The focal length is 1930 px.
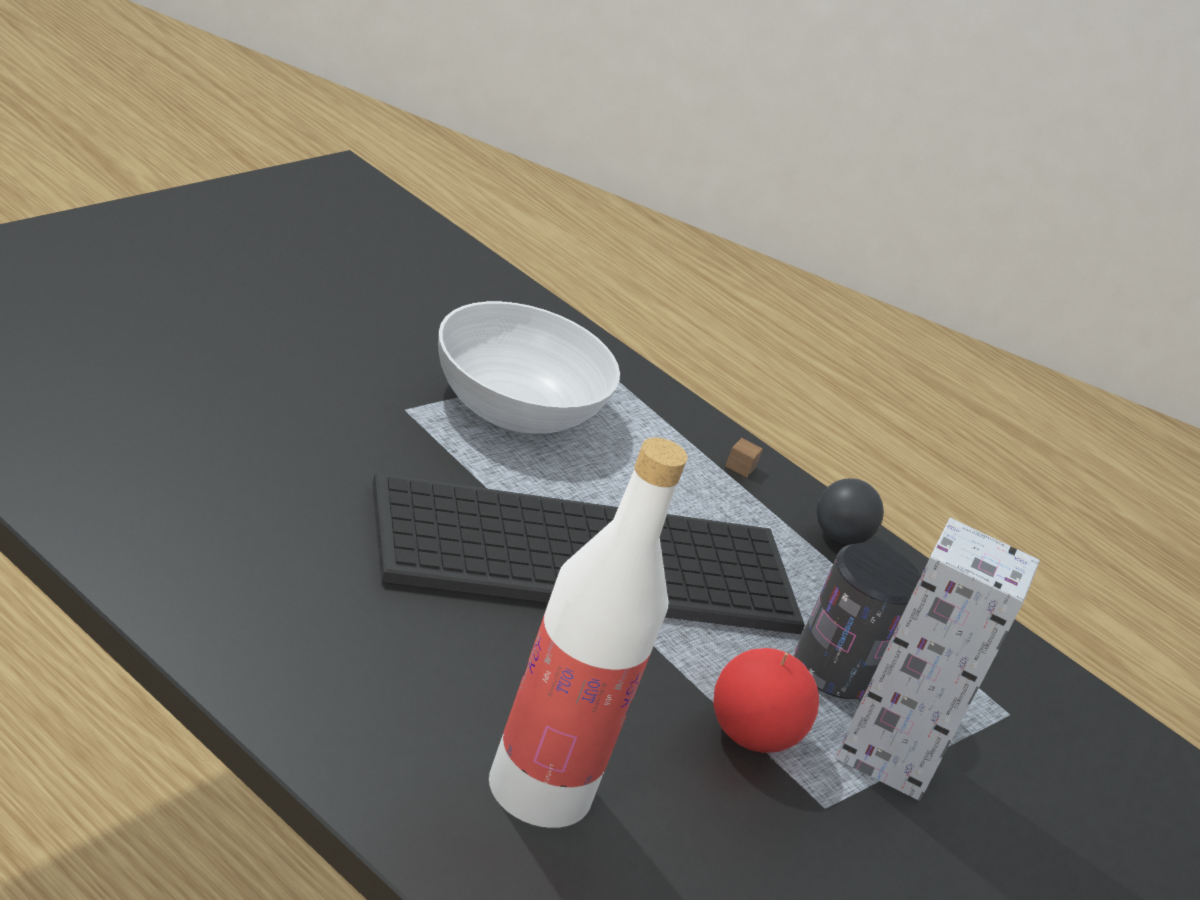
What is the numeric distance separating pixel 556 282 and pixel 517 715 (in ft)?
8.53

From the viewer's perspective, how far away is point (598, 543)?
1251 mm

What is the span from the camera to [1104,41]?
12.544ft

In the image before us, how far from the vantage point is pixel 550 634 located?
1.28m

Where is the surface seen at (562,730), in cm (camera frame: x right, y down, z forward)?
(-2.5, 18.9, 129.8)

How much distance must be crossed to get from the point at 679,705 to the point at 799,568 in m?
0.25

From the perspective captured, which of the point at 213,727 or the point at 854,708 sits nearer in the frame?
the point at 213,727

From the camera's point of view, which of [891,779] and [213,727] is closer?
[213,727]

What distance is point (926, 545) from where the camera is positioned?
11.347ft

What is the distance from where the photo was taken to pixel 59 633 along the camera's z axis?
2.65m

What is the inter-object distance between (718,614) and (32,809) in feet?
3.83

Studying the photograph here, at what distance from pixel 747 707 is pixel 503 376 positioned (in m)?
0.50

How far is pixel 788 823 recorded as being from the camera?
1421mm

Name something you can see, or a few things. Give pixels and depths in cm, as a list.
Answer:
- ball (850, 511): 170.9 cm
- bowl (525, 366): 181.8 cm

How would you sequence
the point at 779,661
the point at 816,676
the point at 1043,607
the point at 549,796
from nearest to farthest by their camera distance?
the point at 549,796 < the point at 779,661 < the point at 816,676 < the point at 1043,607

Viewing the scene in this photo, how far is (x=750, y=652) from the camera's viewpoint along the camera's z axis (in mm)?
1465

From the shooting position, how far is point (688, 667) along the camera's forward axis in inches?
60.54

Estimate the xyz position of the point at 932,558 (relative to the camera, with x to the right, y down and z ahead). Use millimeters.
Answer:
(239, 78, 1388)
